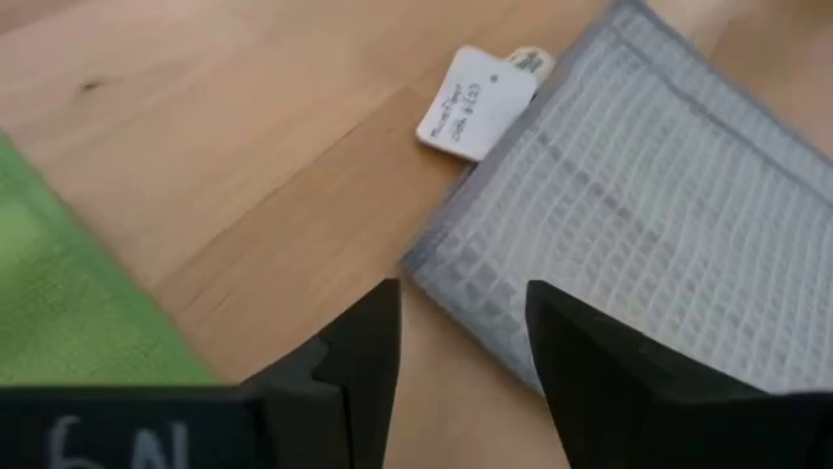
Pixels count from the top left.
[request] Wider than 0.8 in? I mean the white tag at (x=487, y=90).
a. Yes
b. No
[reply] a
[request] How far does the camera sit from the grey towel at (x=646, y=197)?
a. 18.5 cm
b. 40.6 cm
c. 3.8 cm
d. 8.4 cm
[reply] a
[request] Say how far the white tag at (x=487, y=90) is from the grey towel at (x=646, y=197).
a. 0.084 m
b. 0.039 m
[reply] a
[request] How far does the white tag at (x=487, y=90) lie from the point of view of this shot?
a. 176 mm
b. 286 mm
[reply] a
